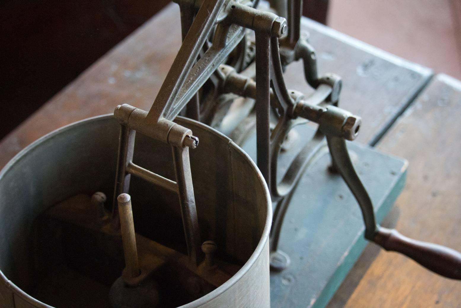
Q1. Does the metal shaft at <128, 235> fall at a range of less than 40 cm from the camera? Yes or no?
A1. no

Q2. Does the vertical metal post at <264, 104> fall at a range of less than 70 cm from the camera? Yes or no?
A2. no

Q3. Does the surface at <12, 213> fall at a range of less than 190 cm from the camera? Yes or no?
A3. yes

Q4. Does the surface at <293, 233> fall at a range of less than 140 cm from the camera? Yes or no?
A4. yes

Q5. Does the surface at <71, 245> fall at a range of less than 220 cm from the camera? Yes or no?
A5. yes

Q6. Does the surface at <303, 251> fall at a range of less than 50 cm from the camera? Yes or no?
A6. no

